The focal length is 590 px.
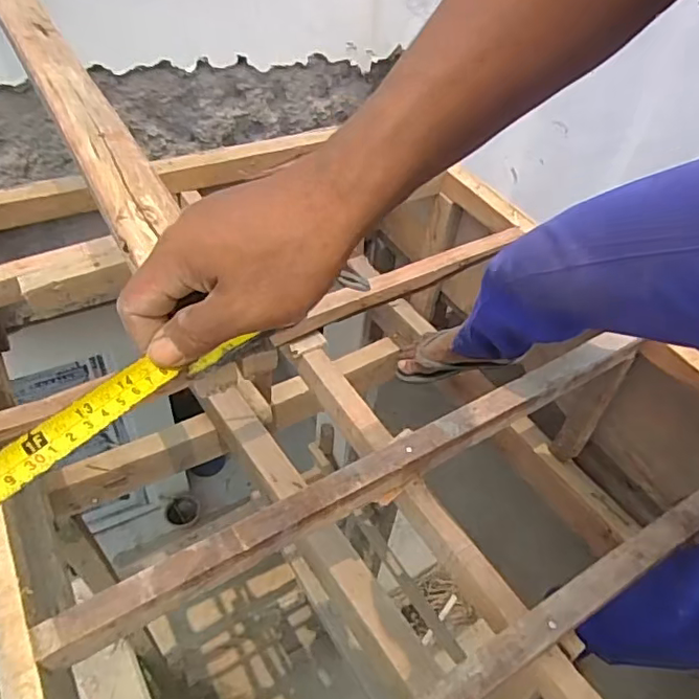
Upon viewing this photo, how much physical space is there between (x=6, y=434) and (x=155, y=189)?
409 mm

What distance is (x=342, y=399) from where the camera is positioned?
2.715 feet

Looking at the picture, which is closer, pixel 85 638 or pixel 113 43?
pixel 85 638

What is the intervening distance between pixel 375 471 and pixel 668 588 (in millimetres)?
349

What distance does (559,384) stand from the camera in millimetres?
812

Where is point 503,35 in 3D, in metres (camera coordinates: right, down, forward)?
(0.068, -0.138, 0.259)

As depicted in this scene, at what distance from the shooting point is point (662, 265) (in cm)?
54.3

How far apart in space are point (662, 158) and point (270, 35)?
1.629 meters

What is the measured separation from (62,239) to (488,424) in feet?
2.870

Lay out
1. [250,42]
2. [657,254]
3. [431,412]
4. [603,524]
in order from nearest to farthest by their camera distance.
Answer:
[657,254] → [603,524] → [250,42] → [431,412]

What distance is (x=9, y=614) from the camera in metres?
0.560

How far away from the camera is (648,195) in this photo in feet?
1.873

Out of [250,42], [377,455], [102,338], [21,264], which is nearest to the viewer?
[377,455]

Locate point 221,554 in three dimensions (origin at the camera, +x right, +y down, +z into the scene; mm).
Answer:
(-133, 213, 613)

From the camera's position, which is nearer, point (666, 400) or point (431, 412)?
point (666, 400)

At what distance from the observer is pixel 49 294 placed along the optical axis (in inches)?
34.63

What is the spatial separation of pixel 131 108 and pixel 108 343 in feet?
1.946

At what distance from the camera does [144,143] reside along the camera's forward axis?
48.06 inches

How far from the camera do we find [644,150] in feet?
6.938

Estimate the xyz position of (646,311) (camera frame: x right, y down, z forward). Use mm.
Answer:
(299, -38, 594)

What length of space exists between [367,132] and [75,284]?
754 mm

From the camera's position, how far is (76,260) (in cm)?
89.9

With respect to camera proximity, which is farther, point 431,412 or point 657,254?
point 431,412
